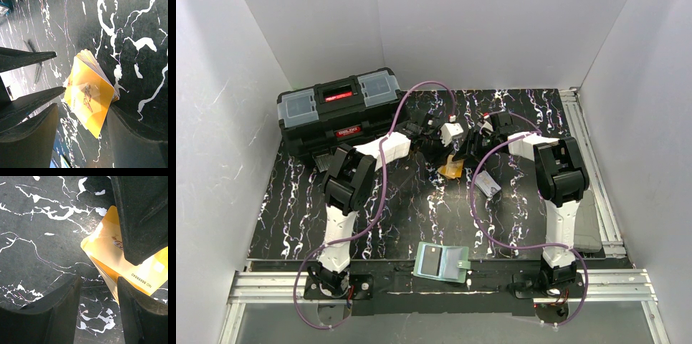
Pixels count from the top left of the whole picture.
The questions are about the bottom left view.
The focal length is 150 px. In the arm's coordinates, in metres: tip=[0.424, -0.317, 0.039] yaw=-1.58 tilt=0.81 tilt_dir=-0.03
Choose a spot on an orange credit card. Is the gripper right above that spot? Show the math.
Orange credit card: at (112, 251)
Where the gripper would land: (97, 276)
Offset right in the image ≈ 0.014 m
Offset up in the image ≈ 0.028 m
Image right, in the arm's axes = (cos(yaw), sin(yaw)) = (cos(-1.58), sin(-1.58)) = (-0.009, -1.000)
Image up, in the arm's axes = (-sin(yaw), cos(yaw)) = (1.000, -0.009)
Move = offset right * image right + offset up * image up = 0.014 * (-0.009, -1.000) + 0.028 * (1.000, -0.009) = (0.028, -0.014) m
Target = tip + move = (0.424, -0.317) + (0.028, -0.014) = (0.452, -0.331) m
Distance to move = sqrt(0.028^2 + (-0.014)^2) = 0.031 m
Lined up (within 0.02 m)? 0.031 >= 0.02, so no
